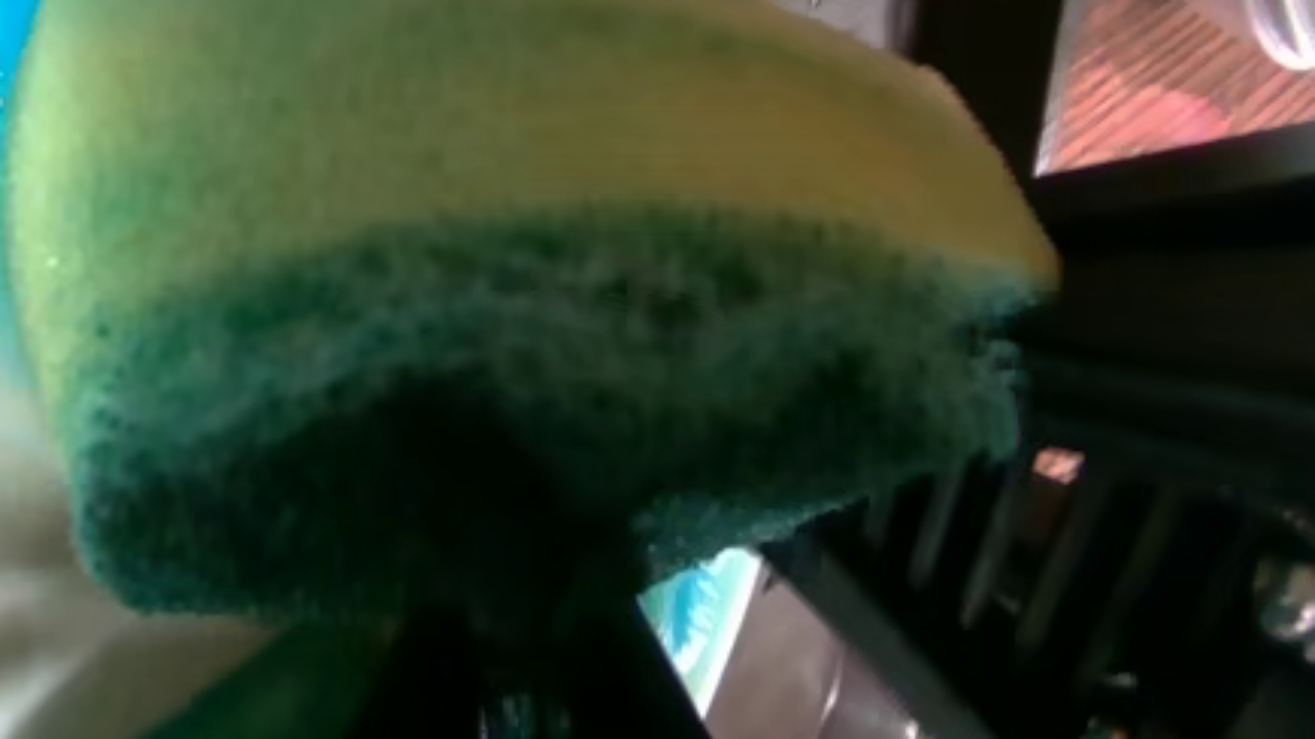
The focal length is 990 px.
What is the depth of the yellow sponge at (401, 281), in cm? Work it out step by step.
True size ≈ 7.2 cm
Edge pixels: (6, 276), (1051, 291)
Size in pixels = √((1051 − 6)² + (291 − 276)²) = 1045 px
Depth = focal length × true size / size in pixels = 990 × 7.2 / 1045 = 6.8 cm
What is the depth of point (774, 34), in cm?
7.2
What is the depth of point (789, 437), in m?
0.074
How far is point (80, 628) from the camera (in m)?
0.083
